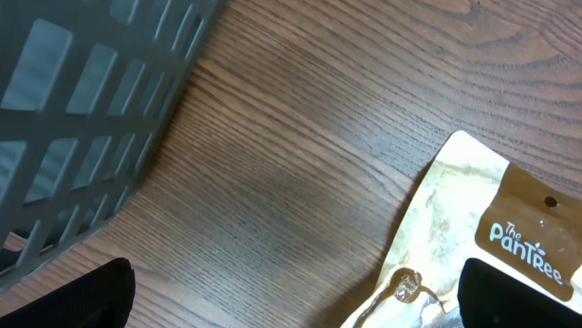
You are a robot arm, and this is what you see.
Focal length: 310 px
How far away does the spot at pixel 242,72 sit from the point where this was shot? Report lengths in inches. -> 8.8 inches
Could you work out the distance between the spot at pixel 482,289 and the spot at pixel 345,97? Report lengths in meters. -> 0.164 meters
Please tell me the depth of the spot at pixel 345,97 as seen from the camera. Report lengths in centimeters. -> 22.0 centimeters
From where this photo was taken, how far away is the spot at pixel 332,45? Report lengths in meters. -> 0.217 meters
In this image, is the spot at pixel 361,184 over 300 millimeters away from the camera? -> no
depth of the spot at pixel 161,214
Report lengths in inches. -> 9.3 inches
